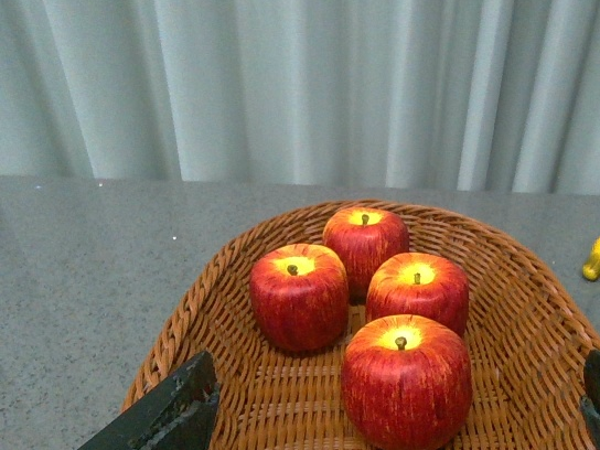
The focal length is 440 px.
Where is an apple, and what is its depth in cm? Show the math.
Pixel: (405, 371)
Edges: (341, 384), (471, 384)
Apparent size = 471 − 341 = 130 px
Real size ≈ 6.7 cm
Distance from the camera = focal length × real size / apparent size = 440 × 6.7 / 130 = 22.7 cm
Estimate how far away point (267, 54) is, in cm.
58.1
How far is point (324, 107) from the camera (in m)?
0.604
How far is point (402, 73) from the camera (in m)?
0.566
